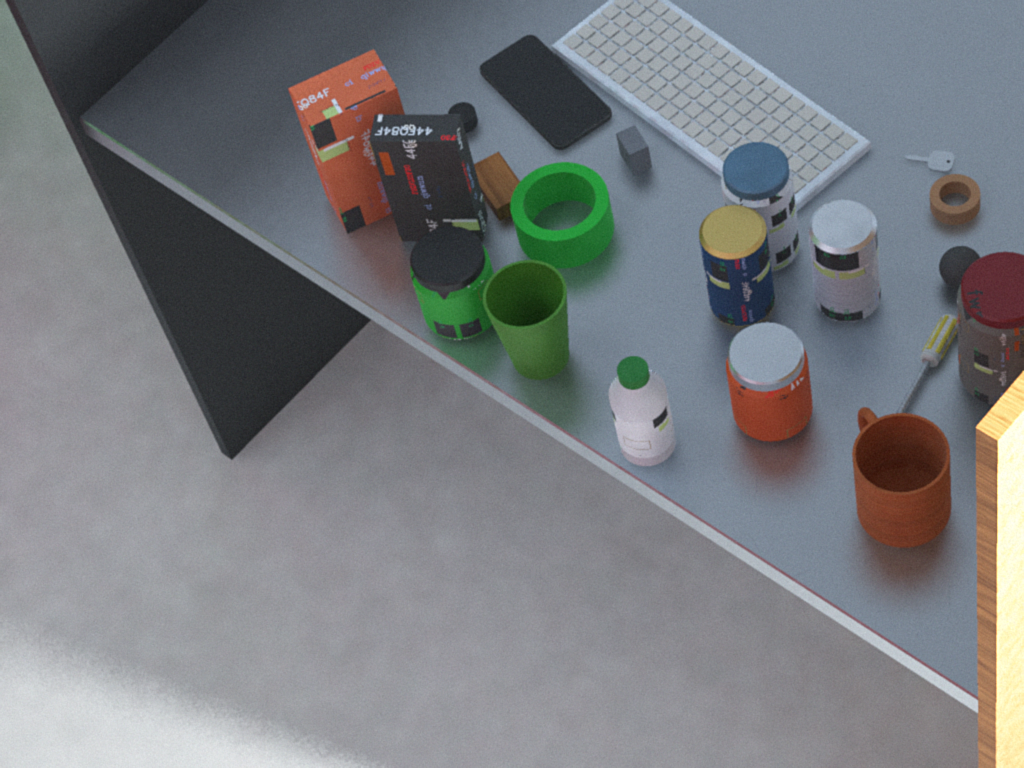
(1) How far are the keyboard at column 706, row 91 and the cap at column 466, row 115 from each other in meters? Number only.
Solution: 0.26
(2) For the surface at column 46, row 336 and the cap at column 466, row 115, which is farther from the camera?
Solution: surface at column 46, row 336
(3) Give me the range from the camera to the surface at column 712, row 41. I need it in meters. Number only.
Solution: 2.68
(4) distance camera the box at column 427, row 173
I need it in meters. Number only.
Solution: 2.51
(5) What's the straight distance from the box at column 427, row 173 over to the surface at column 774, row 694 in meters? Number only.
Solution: 0.90
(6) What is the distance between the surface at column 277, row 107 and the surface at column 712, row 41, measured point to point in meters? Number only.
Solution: 0.49
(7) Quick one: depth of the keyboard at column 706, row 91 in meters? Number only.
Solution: 2.64
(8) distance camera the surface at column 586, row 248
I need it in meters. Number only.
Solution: 2.54
